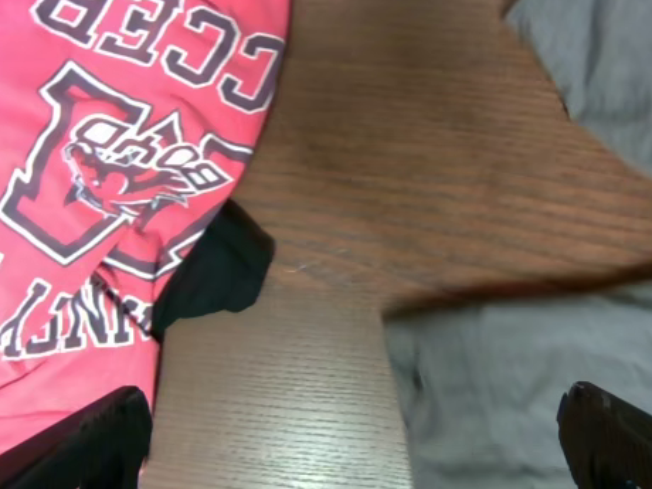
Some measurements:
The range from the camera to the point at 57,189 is 10.4 inches.
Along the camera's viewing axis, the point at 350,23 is 11.4 inches out.
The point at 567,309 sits 10.6 inches from the camera.
